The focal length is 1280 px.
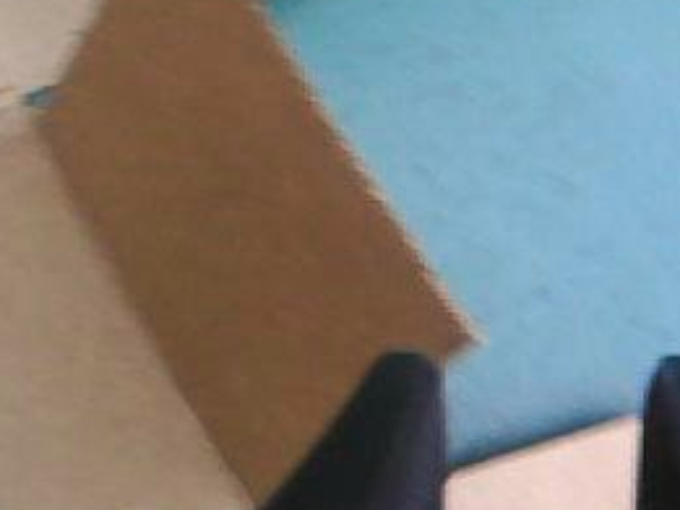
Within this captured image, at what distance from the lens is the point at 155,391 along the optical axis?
0.836 ft

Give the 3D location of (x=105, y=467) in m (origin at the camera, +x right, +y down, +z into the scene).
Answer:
(-0.042, 0.038, 0.251)

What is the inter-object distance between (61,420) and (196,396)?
0.02 meters

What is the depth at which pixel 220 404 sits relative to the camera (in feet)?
0.82

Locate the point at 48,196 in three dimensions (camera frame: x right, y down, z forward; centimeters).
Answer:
(-5.4, -1.2, 25.5)

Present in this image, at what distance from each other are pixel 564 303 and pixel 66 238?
11.1 centimetres

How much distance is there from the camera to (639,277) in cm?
30.1

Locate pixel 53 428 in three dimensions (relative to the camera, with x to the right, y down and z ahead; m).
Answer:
(-0.051, 0.031, 0.250)

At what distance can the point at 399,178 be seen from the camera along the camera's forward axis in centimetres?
28.7

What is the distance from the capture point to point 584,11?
30.3 centimetres

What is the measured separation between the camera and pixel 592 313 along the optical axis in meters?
0.30

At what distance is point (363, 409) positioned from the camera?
0.353 ft

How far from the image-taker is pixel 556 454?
28.6 cm

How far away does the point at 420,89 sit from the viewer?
0.29m
